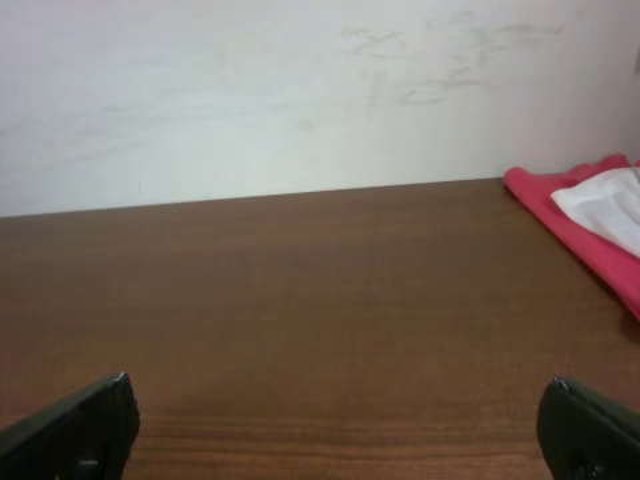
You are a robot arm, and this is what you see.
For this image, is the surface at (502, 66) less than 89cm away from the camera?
yes

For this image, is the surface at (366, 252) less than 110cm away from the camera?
yes

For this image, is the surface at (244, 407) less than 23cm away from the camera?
no

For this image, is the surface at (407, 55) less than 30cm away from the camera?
no

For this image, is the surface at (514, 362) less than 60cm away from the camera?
yes

